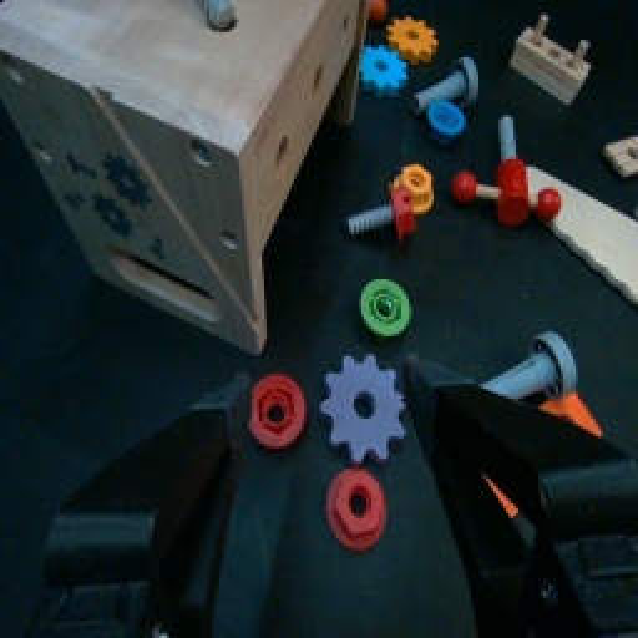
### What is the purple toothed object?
A toy gear

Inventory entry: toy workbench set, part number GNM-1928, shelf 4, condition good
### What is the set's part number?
The part number is GNM-1928.

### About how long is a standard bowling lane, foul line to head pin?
About 18 metres (60 feet)

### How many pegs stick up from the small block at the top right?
Two

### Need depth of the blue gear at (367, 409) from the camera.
Approx. 8.9 inches

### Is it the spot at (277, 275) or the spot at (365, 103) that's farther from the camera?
The spot at (365, 103)

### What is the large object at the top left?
A wooden toy workbench

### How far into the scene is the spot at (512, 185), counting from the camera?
Approx. 11.0 inches

